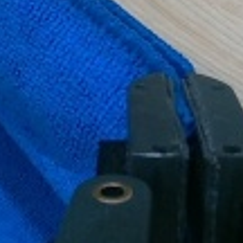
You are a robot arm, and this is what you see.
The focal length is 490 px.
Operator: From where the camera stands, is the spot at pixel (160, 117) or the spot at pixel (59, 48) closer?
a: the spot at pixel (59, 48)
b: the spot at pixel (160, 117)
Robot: b
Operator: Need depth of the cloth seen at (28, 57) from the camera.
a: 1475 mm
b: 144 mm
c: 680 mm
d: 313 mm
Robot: b
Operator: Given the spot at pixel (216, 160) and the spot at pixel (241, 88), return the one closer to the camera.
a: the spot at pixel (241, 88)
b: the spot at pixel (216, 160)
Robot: b
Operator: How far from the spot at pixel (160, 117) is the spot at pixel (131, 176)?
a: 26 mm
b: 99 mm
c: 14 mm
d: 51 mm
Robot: c
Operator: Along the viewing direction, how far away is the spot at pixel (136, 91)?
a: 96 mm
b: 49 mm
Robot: a
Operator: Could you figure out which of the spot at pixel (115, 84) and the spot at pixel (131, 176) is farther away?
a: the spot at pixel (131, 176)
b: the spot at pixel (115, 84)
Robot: b
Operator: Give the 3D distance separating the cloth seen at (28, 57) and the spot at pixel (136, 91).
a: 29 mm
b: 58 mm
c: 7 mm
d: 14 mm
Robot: b
